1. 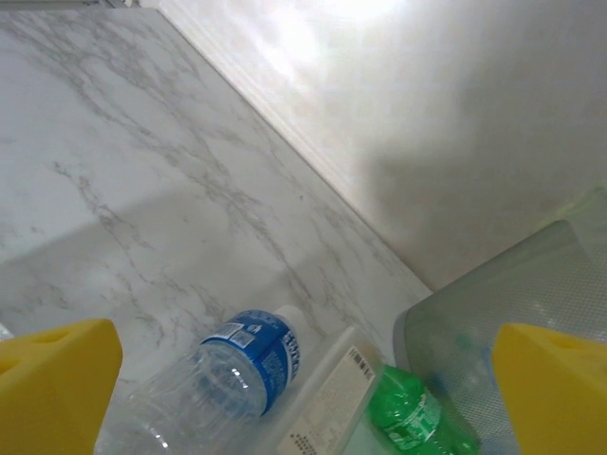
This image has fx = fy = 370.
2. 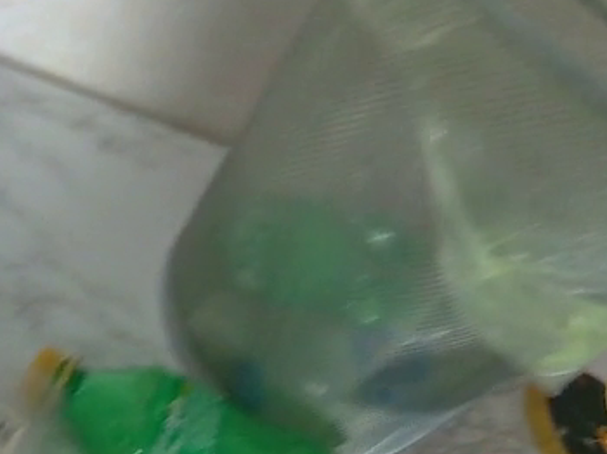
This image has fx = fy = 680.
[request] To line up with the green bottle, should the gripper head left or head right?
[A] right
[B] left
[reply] B
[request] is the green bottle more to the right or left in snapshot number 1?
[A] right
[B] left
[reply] A
